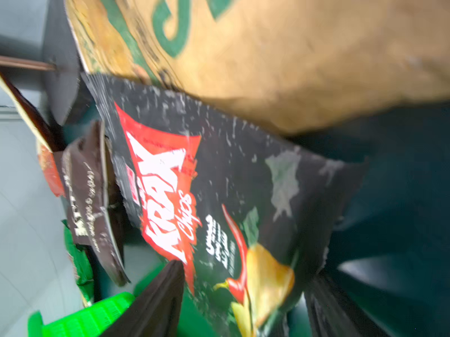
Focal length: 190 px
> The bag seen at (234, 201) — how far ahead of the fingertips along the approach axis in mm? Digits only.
14
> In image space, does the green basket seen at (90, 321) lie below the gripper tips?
yes
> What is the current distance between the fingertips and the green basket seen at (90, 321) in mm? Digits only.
241
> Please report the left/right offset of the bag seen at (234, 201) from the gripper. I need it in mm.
3 to the left
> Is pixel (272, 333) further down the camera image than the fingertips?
yes
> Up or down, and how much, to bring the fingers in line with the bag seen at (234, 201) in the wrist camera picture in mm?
30 up
